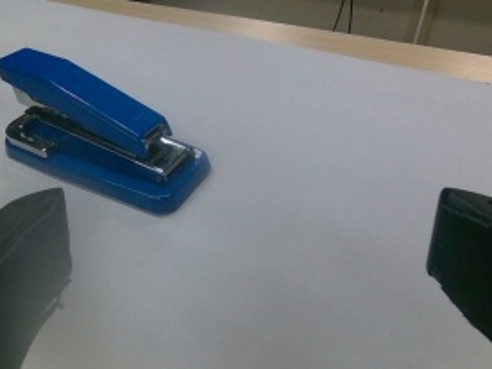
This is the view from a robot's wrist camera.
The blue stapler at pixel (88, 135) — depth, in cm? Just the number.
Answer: 22.2
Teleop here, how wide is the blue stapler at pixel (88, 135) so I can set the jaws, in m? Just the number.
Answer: 0.056
